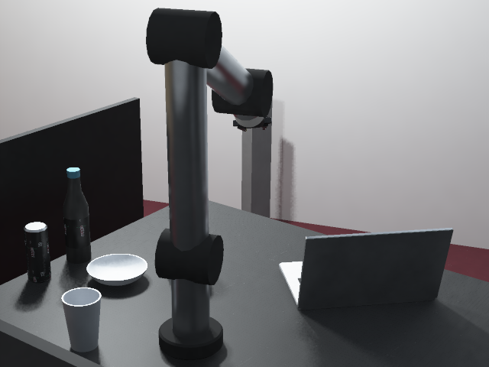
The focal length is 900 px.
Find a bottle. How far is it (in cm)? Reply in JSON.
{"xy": [76, 220], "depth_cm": 211.8}
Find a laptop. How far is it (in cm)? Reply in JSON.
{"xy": [368, 268], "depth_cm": 191.2}
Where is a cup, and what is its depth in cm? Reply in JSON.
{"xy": [82, 317], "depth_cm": 175.4}
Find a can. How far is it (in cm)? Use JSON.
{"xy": [37, 252], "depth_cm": 203.2}
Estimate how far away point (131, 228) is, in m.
2.356
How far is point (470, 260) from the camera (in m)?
4.067
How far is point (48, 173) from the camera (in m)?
2.371
